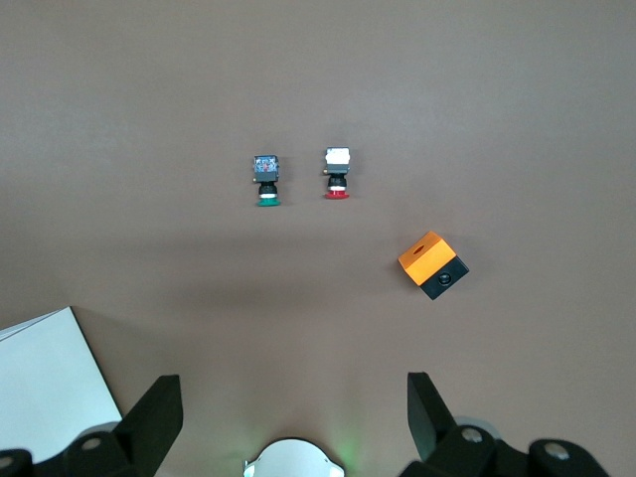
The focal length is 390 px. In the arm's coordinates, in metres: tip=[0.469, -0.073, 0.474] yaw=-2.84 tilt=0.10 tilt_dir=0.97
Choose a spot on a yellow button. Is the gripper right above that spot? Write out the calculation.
Yellow button: at (431, 264)
Spot straight below the gripper: (334, 224)
Offset right in the picture ≈ 0.145 m
Offset up in the picture ≈ -0.049 m
Picture right, in the arm's axes = (cos(yaw), sin(yaw)) = (cos(-2.84), sin(-2.84)) = (-0.955, -0.297)
Picture up, in the arm's axes = (-sin(yaw), cos(yaw)) = (0.297, -0.955)
Move = offset right × picture right + offset up × picture up = 0.145 × (-0.955, -0.297) + (-0.049) × (0.297, -0.955) = (-0.153, 0.004) m
Goal = tip + move = (0.469, -0.073) + (-0.153, 0.004) = (0.316, -0.069) m
Distance to move = √((-0.153)² + 0.004²) = 0.153 m
Lined up (within 0.02 m)? 0.153 ≥ 0.02, so no
